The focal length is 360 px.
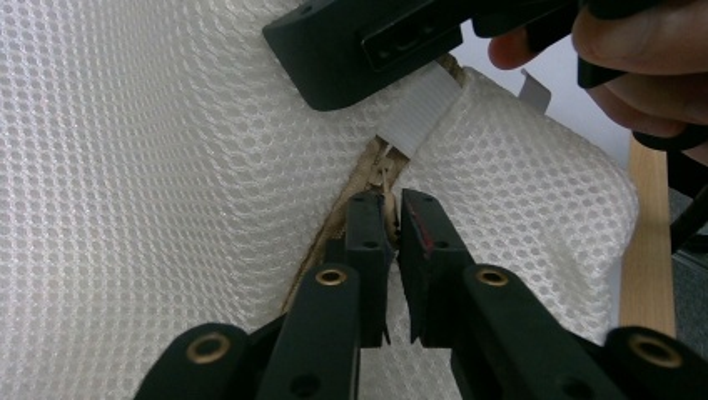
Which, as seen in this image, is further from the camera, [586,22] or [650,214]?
[650,214]

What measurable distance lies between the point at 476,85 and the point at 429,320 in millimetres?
101

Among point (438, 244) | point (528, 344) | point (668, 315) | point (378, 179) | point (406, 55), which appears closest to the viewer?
point (528, 344)

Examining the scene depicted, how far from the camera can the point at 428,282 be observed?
0.248 feet

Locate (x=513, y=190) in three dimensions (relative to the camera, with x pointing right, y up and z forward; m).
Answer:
(0.062, 0.004, 0.140)

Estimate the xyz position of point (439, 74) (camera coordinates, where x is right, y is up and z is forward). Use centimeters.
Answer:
(3.2, 4.8, 13.7)

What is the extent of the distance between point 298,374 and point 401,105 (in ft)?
0.354

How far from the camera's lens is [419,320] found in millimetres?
81

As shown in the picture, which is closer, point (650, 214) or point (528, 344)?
point (528, 344)

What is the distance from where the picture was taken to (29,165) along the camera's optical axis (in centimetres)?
13.3

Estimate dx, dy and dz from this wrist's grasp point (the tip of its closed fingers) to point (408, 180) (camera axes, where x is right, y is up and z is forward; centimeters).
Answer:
(1.2, 1.5, 2.9)

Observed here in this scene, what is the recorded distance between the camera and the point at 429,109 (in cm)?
13.9

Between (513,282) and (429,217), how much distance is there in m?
0.029

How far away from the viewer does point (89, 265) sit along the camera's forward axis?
127 mm

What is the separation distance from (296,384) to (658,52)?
10.1 cm

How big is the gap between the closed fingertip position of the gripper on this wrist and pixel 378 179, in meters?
0.031

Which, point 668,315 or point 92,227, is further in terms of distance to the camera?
point 668,315

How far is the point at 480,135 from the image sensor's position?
141 millimetres

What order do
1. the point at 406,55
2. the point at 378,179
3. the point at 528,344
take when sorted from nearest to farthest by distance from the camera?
1. the point at 528,344
2. the point at 406,55
3. the point at 378,179

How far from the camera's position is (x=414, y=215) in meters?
0.093

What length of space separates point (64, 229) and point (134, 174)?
0.098 ft

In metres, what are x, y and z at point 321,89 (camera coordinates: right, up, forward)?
(-0.010, 0.035, 0.113)

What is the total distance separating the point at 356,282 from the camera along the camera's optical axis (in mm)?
70

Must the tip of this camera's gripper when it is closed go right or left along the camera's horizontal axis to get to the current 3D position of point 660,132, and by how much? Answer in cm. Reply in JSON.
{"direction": "right", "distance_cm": 9.5}

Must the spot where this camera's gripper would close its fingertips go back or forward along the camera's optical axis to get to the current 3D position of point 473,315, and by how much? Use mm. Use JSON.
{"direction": "back", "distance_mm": 49}

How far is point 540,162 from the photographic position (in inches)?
5.49
